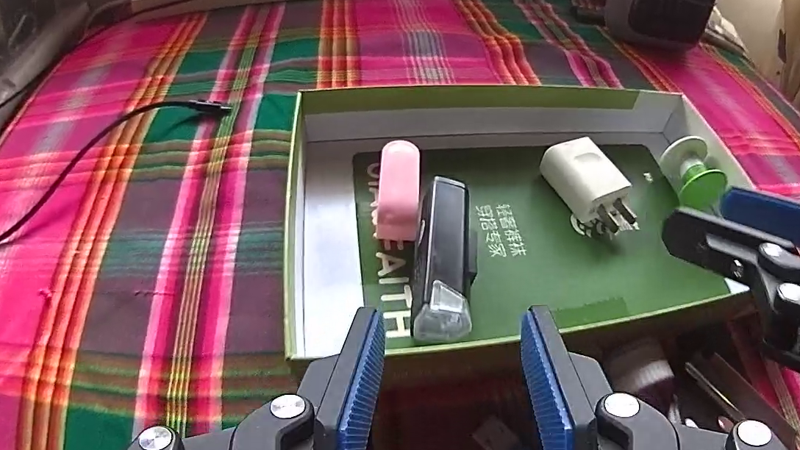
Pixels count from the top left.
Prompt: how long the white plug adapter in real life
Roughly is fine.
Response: 0.06 m

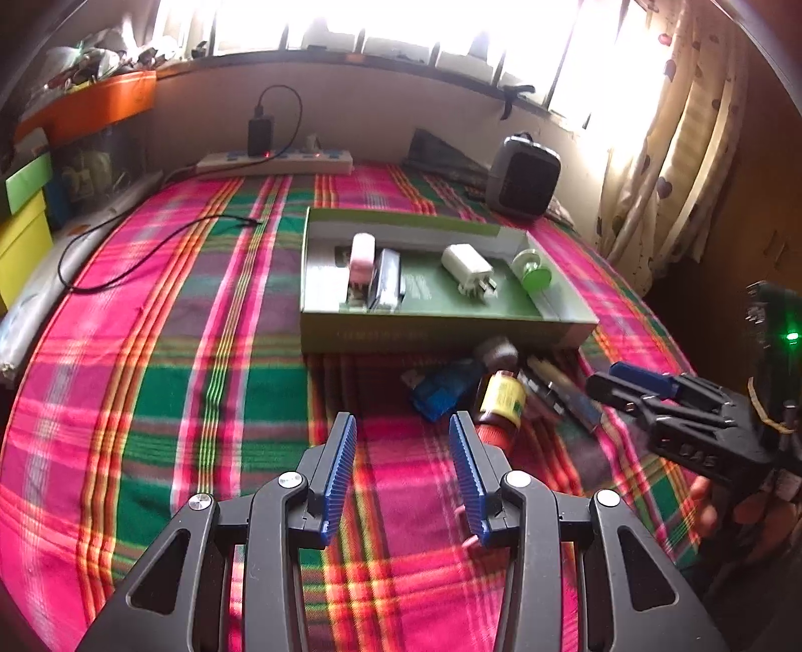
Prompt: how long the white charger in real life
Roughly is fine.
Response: 0.06 m

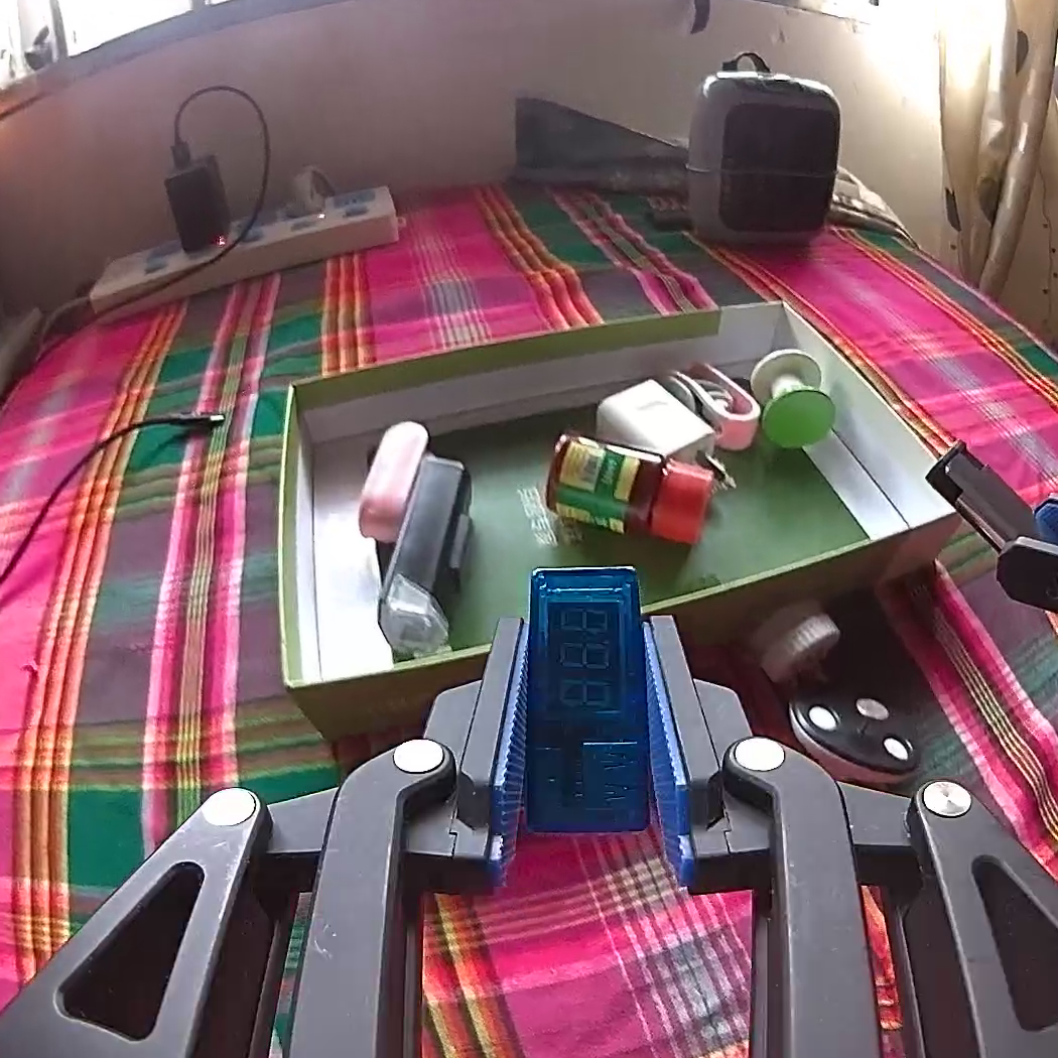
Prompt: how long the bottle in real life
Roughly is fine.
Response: 0.06 m

